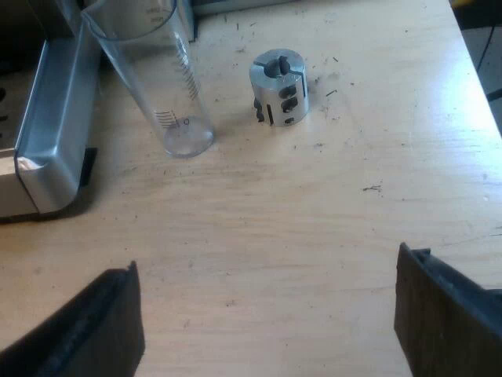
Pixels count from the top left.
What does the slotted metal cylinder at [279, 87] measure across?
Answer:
It measures about 3.8 centimetres.
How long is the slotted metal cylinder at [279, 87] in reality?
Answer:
Looks like 5.5 centimetres.
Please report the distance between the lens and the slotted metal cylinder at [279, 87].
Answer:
It's about 33.0 centimetres away.
